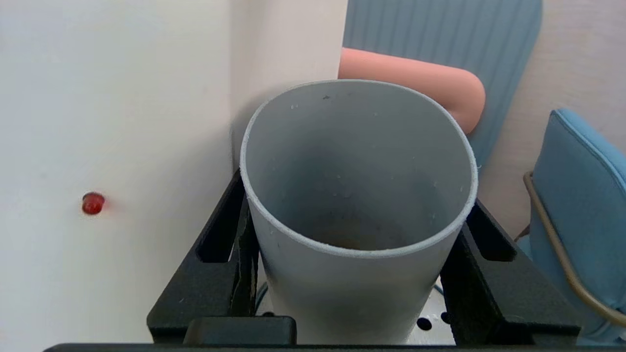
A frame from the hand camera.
Input: Quick one: depth of the cup at 357,195?
(a) 4 cm (b) 7 cm (c) 15 cm
Output: c
Input: Looking at this photo, what's the depth of the spot at pixel 429,81?
(a) 184 cm (b) 101 cm (c) 56 cm
Output: b
Input: please estimate depth for the spot at pixel 160,41
(a) 9 cm (b) 35 cm (c) 17 cm (d) 4 cm
Output: a
Input: Give me the depth of the spot at pixel 167,178.
(a) 80 cm (b) 41 cm (c) 11 cm (d) 21 cm
Output: c
Input: Range to the spot at pixel 390,305?
(a) 5 cm (b) 9 cm
Output: b
Input: Which one is closer to the lens, the spot at pixel 42,296 or the spot at pixel 111,156, in this image?
(a) the spot at pixel 42,296 (b) the spot at pixel 111,156
Output: b
